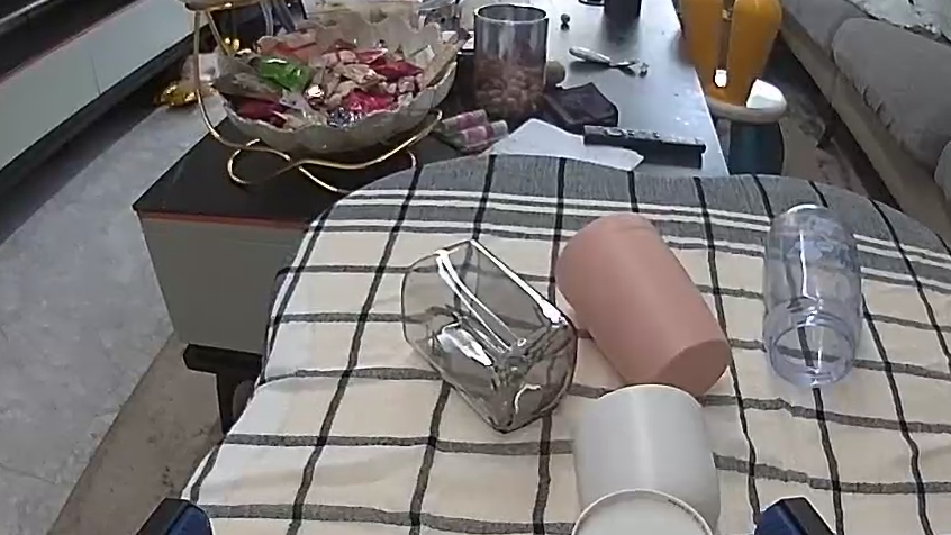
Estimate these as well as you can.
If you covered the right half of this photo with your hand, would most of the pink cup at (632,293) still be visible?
no
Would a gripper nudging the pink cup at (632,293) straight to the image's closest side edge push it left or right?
right
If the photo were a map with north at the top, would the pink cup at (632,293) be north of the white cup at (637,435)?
yes
